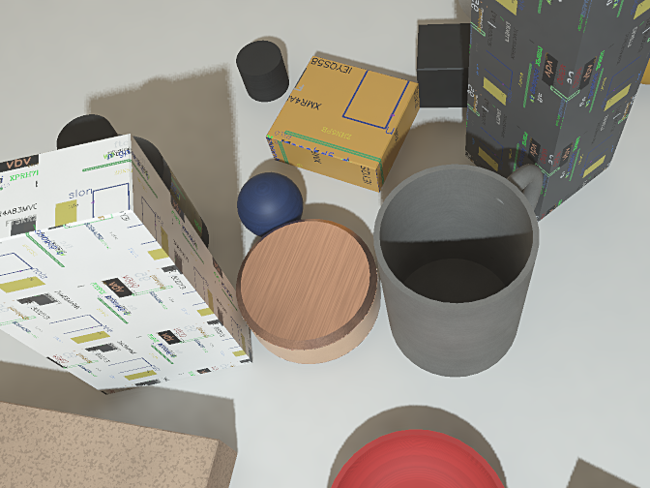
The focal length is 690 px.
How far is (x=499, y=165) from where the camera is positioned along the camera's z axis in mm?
435

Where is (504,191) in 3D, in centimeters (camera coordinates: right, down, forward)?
(9.0, -2.6, 34.1)

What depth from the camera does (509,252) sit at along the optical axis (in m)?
0.382

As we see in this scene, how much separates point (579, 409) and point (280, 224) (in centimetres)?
20.8

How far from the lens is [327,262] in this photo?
41.0 cm

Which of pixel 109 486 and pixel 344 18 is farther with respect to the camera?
pixel 344 18

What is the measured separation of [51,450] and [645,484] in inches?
12.52

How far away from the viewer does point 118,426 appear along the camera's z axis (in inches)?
14.96

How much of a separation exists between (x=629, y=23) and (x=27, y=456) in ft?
1.235

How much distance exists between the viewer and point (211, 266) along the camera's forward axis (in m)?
0.372

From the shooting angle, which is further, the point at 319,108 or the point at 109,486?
the point at 319,108

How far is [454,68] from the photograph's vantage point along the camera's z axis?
0.455m

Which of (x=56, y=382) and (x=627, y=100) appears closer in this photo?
(x=627, y=100)

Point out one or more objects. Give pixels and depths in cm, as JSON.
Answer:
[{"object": "box", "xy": [86, 265], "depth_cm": 29.4}, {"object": "mug", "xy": [457, 260], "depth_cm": 43.1}, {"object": "cylinder", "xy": [262, 71], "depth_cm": 49.5}]

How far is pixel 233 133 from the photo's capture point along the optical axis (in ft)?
1.676

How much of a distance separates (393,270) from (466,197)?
0.063 meters

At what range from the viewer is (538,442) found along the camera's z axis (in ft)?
1.238

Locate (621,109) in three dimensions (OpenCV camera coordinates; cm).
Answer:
(17.0, -7.7, 38.8)
